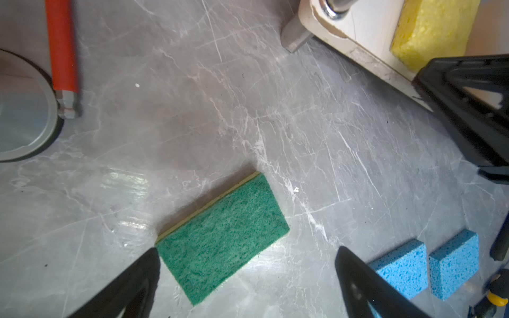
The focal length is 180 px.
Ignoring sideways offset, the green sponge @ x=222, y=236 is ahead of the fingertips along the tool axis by 2.2 in.
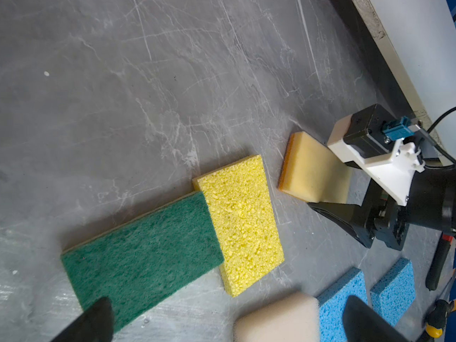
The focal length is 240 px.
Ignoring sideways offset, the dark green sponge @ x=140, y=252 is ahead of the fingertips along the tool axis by 3.1 in.
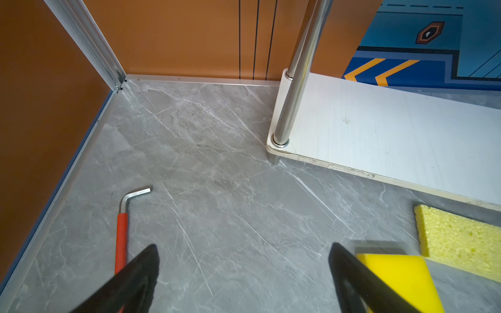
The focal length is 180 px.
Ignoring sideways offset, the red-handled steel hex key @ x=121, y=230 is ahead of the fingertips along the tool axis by 5.1 in.
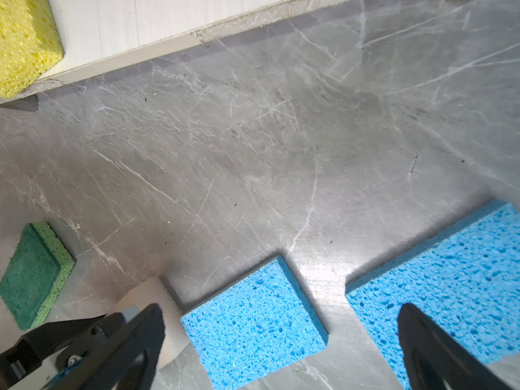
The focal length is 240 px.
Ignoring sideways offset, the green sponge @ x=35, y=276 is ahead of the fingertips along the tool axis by 5.7 in.
